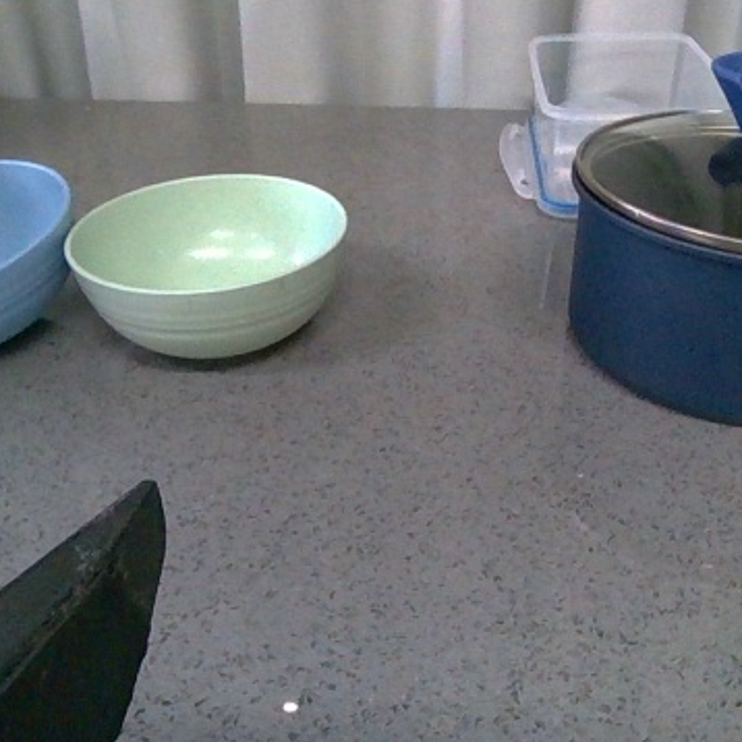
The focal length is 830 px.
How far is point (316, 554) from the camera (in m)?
0.297
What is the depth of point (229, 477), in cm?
33.2
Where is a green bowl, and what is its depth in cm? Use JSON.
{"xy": [214, 266], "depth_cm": 46.2}
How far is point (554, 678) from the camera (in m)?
0.253
